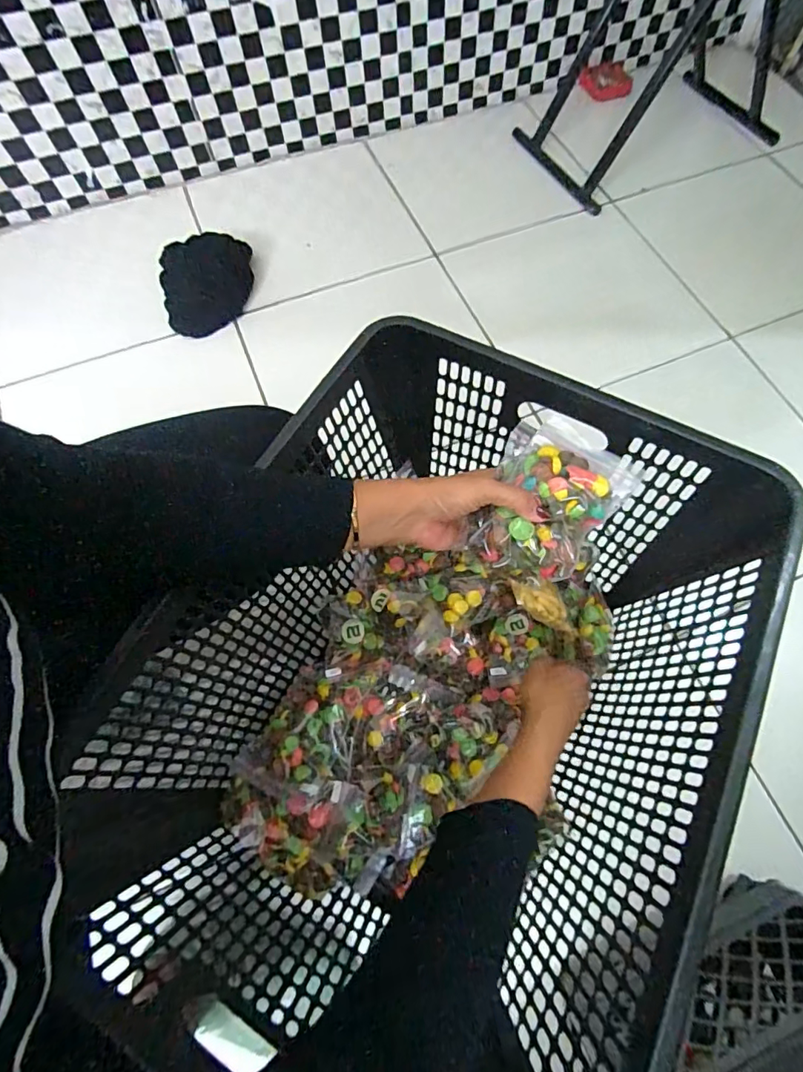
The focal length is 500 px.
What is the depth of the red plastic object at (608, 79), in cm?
113.3
